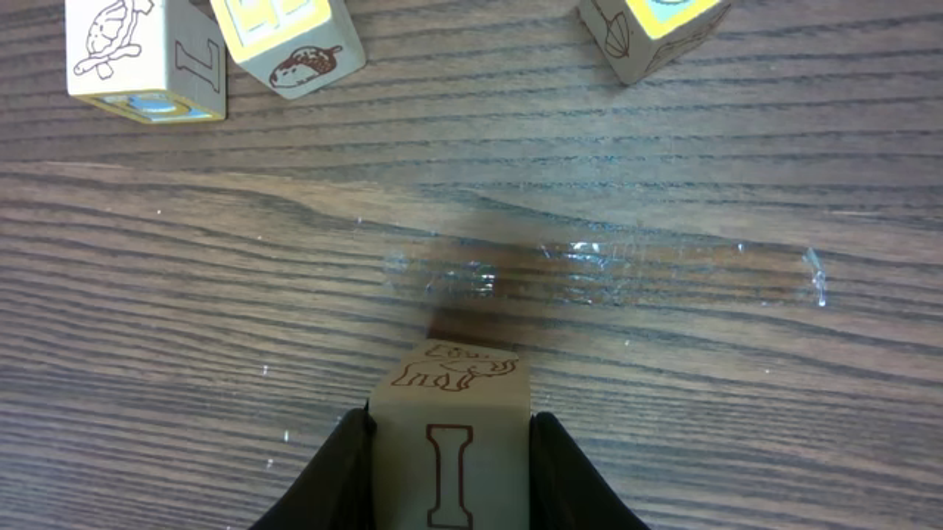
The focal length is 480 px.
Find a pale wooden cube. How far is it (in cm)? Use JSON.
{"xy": [450, 405], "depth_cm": 8.4}
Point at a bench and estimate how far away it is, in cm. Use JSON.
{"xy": [766, 384], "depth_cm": 14.0}
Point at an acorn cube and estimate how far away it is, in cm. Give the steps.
Pixel: (288, 46)
Edge pixels: (230, 50), (363, 50)
Apparent size = 363 - 230 = 133 px
Real size ~ 3.8 cm
Distance = focal length * real size / apparent size = 480 * 3.8 / 133 = 13.7 cm
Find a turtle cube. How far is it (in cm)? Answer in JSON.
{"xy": [145, 61], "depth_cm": 13.1}
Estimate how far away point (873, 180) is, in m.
0.137
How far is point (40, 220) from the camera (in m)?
0.167
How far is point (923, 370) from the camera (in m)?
0.135
